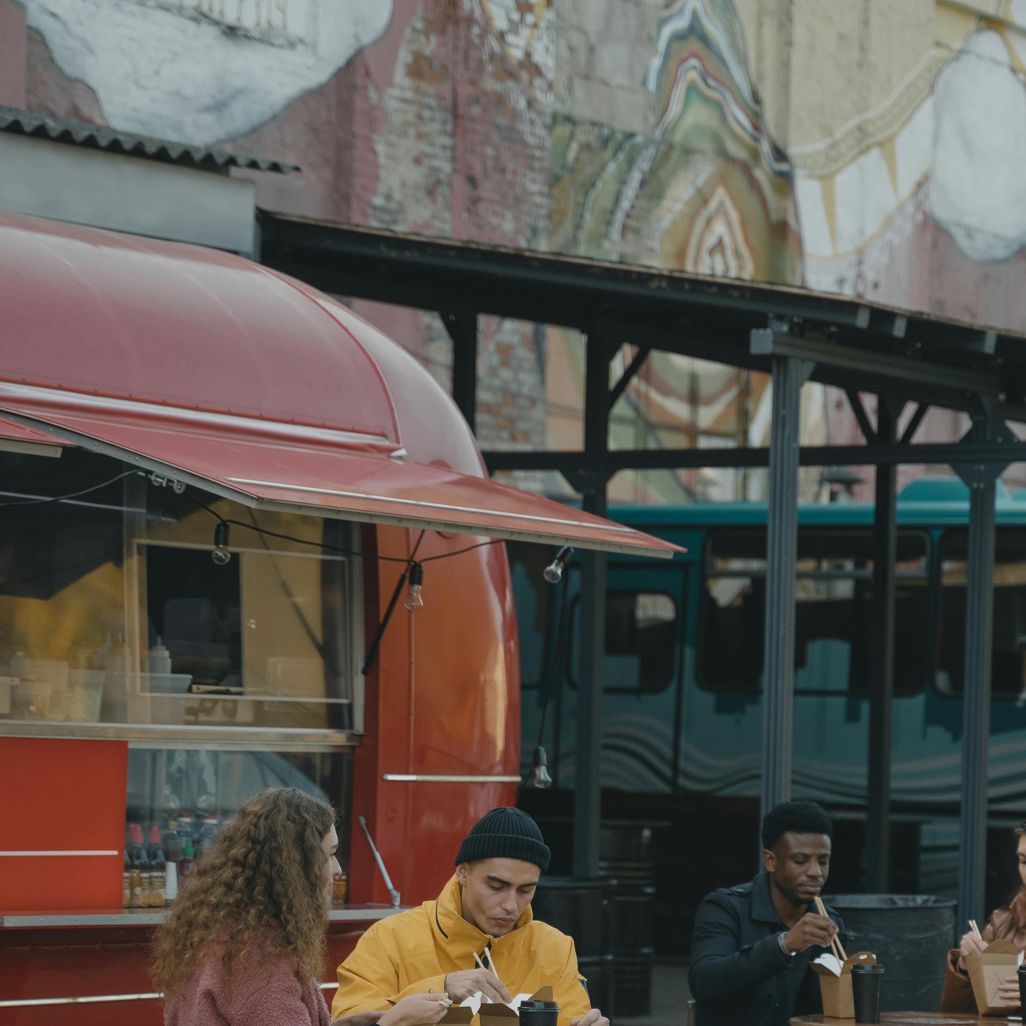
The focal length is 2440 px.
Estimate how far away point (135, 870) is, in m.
8.219
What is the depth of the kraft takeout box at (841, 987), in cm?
727.7
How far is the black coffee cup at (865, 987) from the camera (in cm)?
721.5
